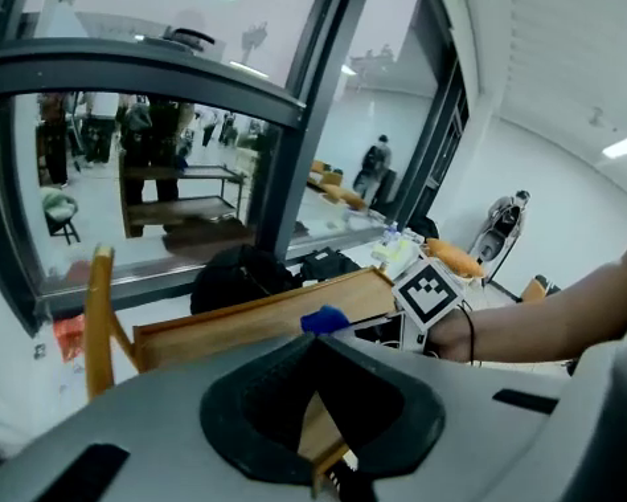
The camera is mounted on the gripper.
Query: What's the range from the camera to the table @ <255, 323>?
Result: about 14 in
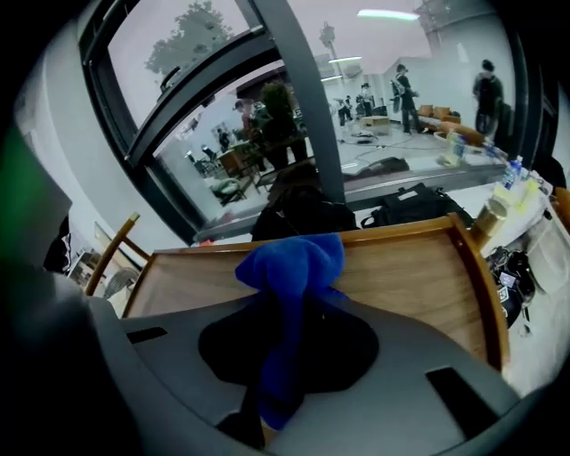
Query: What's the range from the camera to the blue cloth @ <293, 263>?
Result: about 4 in
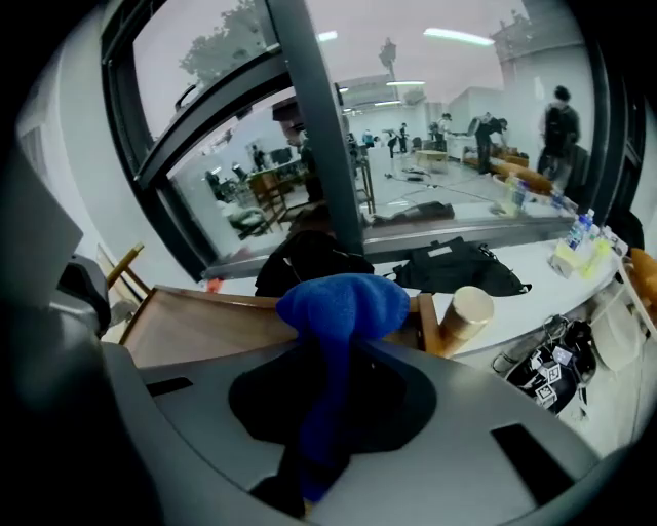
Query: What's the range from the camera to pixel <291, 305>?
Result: about 4 in
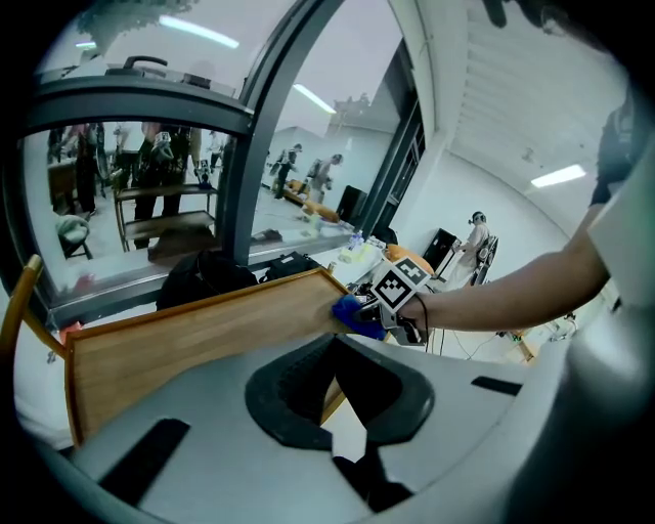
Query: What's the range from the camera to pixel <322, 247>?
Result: about 53 in
